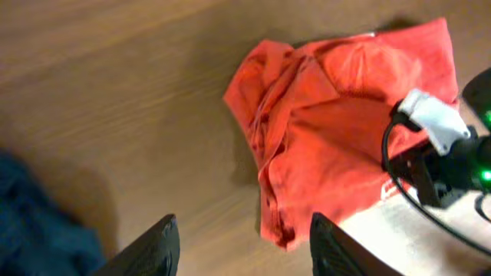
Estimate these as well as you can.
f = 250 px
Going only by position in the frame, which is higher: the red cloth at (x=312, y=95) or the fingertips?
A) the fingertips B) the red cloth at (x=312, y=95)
B
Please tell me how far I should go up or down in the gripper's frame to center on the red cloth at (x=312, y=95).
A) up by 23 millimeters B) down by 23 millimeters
B
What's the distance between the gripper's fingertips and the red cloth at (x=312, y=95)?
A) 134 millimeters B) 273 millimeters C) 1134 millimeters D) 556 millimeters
B
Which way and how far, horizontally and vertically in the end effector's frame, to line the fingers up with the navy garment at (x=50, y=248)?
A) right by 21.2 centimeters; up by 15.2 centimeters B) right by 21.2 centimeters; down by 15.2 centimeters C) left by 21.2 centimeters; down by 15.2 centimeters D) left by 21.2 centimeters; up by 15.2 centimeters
C
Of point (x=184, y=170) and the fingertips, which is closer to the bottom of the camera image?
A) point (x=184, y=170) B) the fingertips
B
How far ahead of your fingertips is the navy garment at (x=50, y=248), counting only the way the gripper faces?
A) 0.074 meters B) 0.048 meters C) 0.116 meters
C
